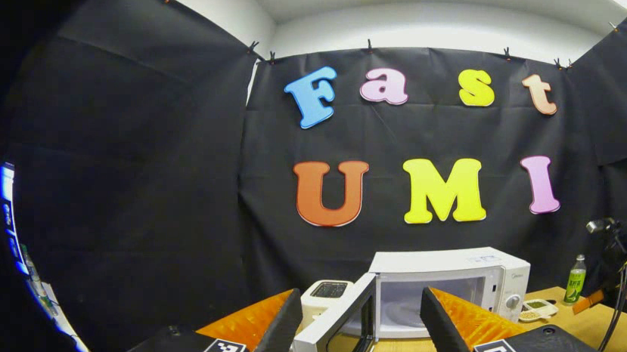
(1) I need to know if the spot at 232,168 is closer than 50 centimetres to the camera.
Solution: no
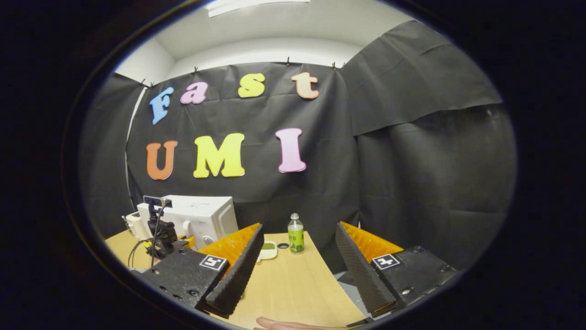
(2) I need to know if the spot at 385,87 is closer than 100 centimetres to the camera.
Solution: yes
